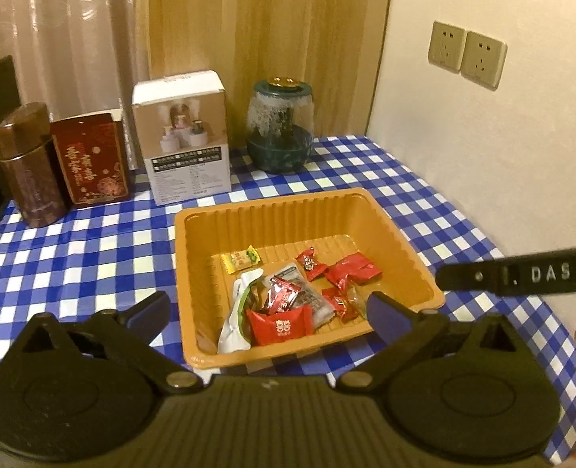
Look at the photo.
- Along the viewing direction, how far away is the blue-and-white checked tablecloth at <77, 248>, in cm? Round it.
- approx. 37 cm
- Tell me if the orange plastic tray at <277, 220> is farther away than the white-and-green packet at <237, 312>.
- yes
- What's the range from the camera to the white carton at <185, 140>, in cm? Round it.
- approx. 40 cm
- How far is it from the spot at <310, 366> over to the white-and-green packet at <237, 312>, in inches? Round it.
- approx. 4 in
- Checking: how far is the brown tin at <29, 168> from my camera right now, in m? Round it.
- approx. 0.32 m
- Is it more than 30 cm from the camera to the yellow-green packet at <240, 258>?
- yes
